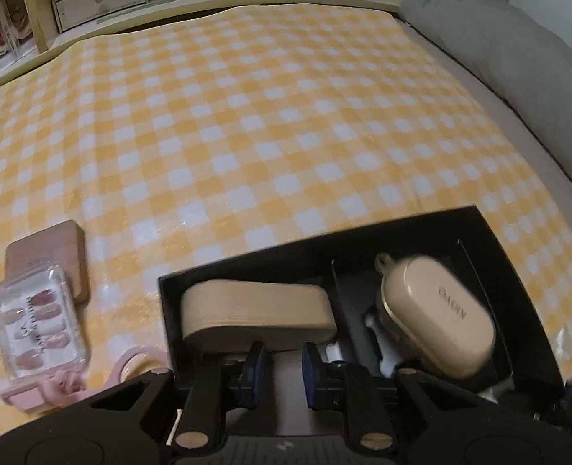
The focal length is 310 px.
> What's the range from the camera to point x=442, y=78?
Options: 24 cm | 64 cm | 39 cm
39 cm
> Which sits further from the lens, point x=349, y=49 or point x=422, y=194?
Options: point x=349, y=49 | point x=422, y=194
point x=349, y=49
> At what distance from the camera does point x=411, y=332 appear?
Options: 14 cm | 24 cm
14 cm
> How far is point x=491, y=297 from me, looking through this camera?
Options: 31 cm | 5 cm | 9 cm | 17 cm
17 cm
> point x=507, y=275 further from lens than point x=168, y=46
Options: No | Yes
No
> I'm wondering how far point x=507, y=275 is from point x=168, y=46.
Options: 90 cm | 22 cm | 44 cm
44 cm
